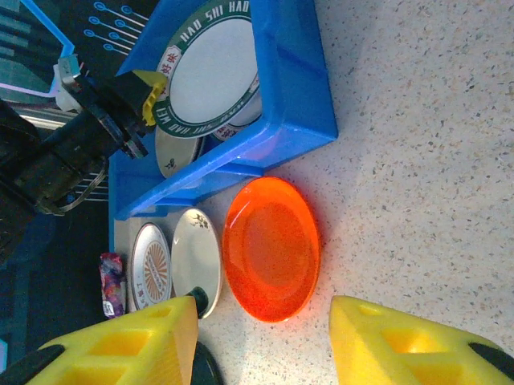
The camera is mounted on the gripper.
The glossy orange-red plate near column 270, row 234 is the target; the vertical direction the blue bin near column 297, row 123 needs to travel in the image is down.
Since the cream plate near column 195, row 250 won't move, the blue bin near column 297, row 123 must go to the left in the image to meet it.
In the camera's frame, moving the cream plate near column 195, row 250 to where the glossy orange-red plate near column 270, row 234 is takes 10.7cm to the right, 4.0cm up and 12.5cm back.
